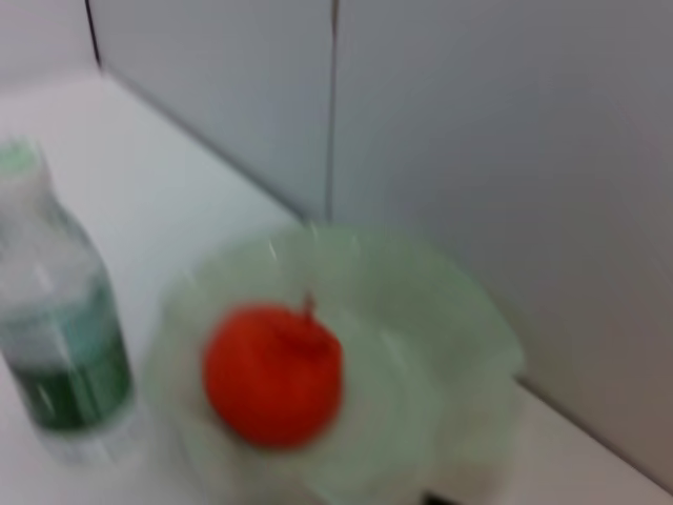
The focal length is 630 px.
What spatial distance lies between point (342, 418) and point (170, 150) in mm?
354

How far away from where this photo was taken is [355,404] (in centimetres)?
40.5

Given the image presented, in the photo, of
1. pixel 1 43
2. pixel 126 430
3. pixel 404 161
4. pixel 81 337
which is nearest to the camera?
pixel 81 337

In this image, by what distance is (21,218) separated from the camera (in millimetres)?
281

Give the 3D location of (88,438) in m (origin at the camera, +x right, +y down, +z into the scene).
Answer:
(-0.140, 0.101, 0.353)

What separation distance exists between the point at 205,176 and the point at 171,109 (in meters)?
0.121

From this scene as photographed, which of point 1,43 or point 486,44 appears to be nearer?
point 486,44

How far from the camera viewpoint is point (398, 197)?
18.07 inches

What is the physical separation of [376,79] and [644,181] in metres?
0.188

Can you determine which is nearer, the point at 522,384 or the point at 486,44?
the point at 486,44

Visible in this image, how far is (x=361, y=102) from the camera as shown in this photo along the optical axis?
45.0 cm

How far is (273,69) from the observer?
1.685 feet

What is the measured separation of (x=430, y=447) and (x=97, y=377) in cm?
19.3

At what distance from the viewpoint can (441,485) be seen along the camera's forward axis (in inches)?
14.01

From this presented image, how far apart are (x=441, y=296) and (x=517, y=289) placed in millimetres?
50

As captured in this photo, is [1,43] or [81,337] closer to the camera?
[81,337]

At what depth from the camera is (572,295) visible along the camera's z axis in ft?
1.225

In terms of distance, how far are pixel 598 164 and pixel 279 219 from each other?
0.295 m

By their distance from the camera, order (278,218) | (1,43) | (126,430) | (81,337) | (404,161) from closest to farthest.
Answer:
1. (81,337)
2. (126,430)
3. (404,161)
4. (278,218)
5. (1,43)

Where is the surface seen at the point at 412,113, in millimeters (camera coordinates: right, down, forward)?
(45, -92, 416)

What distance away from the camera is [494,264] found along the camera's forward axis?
1.347 ft

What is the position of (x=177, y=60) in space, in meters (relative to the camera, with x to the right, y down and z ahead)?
(-0.163, -0.189, 0.628)

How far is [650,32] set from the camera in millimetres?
285
